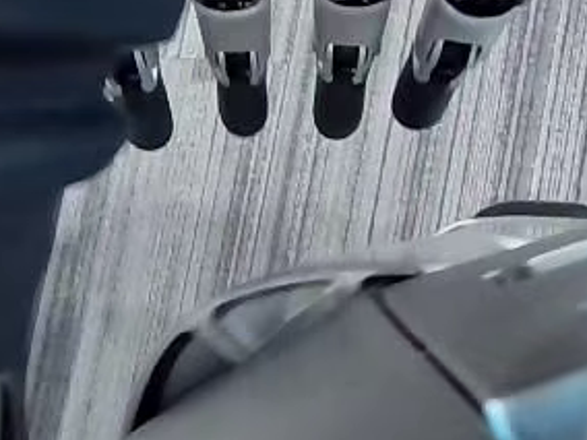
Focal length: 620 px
point column 577, row 186 vs point column 474, row 23 closest: Point column 474, row 23.
viewer distance to point column 228, row 248: 59.5 centimeters.
line length point column 261, row 153 to point column 474, row 23: 47.5 centimeters.
point column 238, row 273 range from camera: 58.7 centimeters.
point column 261, row 153 distance from lens: 60.7 centimeters.
point column 133, row 230 depth from viewpoint: 62.7 centimeters.
point column 290, row 77 depth: 61.6 centimeters.
